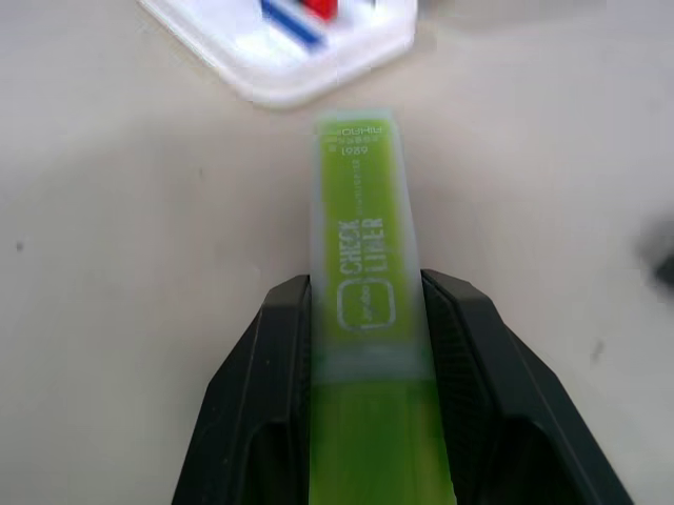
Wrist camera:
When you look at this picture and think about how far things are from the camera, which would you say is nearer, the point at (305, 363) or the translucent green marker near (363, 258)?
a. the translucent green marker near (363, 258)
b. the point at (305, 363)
b. the point at (305, 363)
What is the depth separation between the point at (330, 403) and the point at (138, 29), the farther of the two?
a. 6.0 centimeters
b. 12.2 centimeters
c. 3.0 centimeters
b. 12.2 centimeters
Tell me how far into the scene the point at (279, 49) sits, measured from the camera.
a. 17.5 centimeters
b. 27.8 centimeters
a. 17.5 centimeters
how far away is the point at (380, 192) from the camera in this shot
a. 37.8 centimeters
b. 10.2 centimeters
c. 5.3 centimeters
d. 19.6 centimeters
b. 10.2 centimeters
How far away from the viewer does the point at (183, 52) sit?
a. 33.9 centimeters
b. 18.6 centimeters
b. 18.6 centimeters
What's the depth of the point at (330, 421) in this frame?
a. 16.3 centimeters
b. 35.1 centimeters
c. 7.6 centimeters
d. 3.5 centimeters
c. 7.6 centimeters
